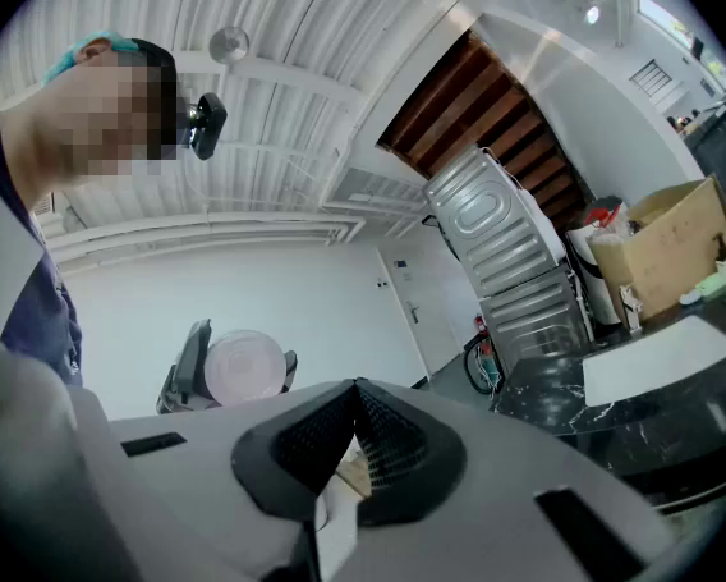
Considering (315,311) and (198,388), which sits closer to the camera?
(198,388)

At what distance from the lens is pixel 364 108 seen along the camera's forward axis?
3.475ft

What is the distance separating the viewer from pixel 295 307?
199.0 cm

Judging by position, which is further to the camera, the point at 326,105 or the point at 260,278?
the point at 260,278

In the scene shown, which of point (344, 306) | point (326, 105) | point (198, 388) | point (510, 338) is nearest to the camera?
point (198, 388)

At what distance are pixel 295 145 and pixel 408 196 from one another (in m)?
1.85

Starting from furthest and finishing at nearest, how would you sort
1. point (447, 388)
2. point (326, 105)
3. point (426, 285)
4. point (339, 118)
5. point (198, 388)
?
point (426, 285), point (447, 388), point (339, 118), point (326, 105), point (198, 388)

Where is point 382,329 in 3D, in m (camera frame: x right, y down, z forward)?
(0.255, 0.495, 2.449)

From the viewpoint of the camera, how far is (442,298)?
3337mm

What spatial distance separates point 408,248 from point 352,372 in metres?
2.30

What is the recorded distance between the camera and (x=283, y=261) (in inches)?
82.25

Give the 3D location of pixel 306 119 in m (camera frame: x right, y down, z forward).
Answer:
(-0.454, -1.380, 1.188)

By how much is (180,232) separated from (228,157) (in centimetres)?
78.7

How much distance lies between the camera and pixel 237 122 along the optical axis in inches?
37.76

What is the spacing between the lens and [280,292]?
1.96 metres

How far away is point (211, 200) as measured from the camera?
147.6 cm

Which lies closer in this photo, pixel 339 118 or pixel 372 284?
pixel 339 118

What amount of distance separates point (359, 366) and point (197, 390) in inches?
84.04

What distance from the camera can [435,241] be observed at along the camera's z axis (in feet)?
12.70

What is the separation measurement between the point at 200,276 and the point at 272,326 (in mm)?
908

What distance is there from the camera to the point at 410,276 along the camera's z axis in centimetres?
309.5

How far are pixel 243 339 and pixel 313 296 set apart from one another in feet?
6.64

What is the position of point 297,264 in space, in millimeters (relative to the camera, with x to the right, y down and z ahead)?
(-774, -312, 2171)
